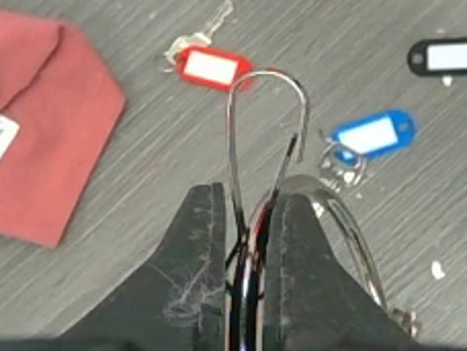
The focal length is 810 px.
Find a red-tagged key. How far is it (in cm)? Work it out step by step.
Location: (205, 66)
Edges: (179, 60), (243, 75)
Size in the image = √((243 − 179)² + (75 − 60)²) = 66 px
True size ≈ 4.0 cm
Distance from the camera = focal length × true size ÷ size in the image = 810 × 4.0 ÷ 66 = 49.1 cm
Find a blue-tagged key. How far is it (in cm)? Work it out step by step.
Location: (379, 134)
Edges: (340, 147), (412, 123)
Size in the image = √((412 − 340)² + (147 − 123)²) = 76 px
True size ≈ 4.2 cm
Distance from the camera = focal length × true size ÷ size in the image = 810 × 4.2 ÷ 76 = 44.8 cm
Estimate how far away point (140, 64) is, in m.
0.494
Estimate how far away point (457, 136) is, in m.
0.435
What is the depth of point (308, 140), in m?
0.455
